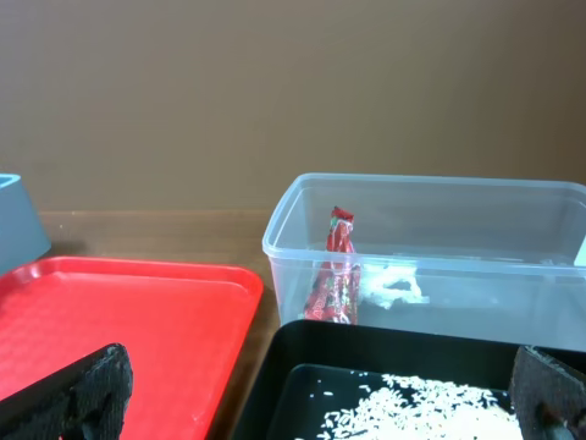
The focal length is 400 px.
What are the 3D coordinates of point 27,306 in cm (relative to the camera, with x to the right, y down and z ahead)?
(-27.7, 9.0, 43.3)

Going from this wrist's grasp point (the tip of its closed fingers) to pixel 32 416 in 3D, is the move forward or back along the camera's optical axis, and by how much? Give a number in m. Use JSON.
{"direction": "back", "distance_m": 0.028}

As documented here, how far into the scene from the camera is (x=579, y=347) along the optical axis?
29.7cm

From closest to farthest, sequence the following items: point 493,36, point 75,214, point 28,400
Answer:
point 28,400 → point 493,36 → point 75,214

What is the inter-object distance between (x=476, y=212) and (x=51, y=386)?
1.429 feet

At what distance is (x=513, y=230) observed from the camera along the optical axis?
1.406 ft

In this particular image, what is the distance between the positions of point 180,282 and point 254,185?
0.221 meters

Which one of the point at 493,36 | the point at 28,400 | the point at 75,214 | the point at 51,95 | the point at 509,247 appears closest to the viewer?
the point at 28,400

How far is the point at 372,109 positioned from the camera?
0.559 meters

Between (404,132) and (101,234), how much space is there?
46.1 centimetres

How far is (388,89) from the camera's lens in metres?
0.546

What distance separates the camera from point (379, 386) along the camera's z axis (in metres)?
0.309

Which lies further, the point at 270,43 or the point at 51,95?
the point at 51,95

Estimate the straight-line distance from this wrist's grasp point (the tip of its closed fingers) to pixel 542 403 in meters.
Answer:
0.048

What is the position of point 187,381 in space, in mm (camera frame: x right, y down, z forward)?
(-85, 132, 328)

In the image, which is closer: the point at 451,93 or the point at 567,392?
the point at 567,392

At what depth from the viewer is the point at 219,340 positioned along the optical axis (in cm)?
37.0

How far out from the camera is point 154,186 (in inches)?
25.15

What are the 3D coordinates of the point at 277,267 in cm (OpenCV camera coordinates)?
(-1.1, 3.7, 31.2)

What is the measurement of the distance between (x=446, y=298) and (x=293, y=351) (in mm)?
131

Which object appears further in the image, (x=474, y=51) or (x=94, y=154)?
(x=94, y=154)

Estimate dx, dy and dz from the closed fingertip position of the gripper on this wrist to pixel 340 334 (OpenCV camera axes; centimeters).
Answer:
(3.2, 5.8, 22.6)

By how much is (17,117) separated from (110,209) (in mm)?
181

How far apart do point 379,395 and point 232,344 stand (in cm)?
13.7

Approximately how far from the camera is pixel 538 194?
0.405 metres

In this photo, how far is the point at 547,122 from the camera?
0.542m

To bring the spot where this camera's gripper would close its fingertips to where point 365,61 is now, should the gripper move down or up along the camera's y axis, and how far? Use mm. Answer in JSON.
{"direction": "up", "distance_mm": 250}
